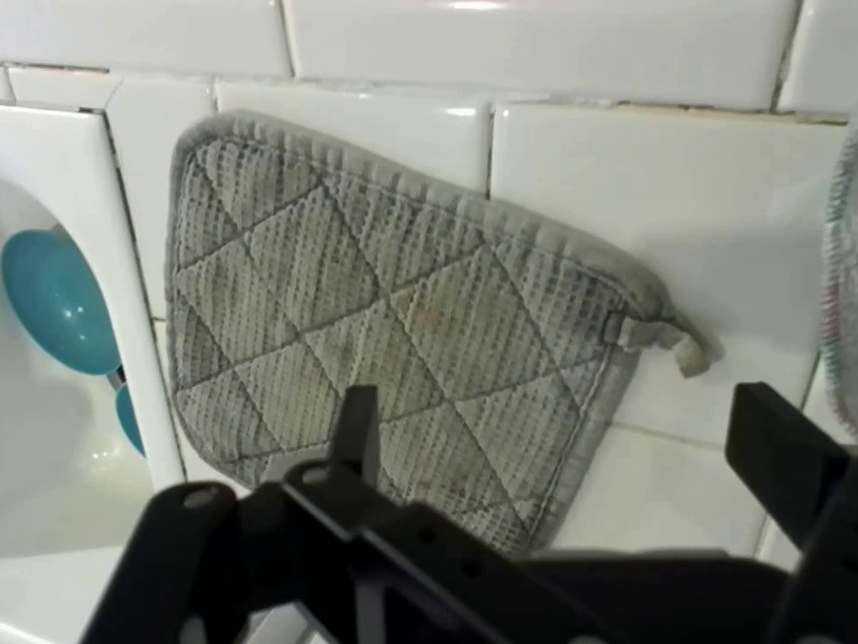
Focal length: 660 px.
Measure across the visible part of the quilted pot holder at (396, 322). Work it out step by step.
Real span ≈ 20.3 cm
Opposite edges: (166, 264), (608, 429)
Apparent span = √((608 - 166)² + (429 - 264)²) = 472 px
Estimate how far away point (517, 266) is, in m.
0.223
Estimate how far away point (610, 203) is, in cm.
20.9
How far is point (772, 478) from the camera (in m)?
0.140
